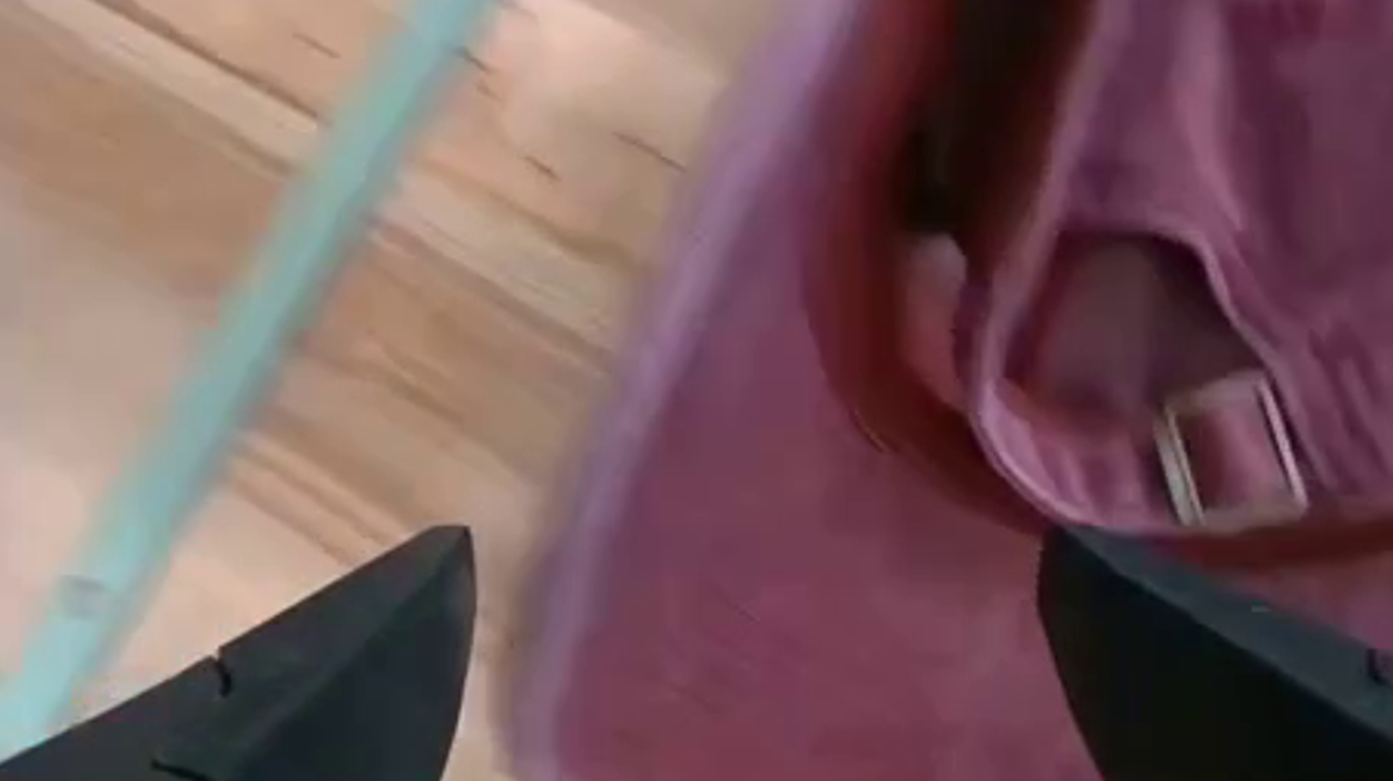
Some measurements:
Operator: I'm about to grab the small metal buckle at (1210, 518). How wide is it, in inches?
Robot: 0.8 in
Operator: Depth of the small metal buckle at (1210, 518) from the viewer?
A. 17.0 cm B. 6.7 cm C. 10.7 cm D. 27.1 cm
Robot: A.
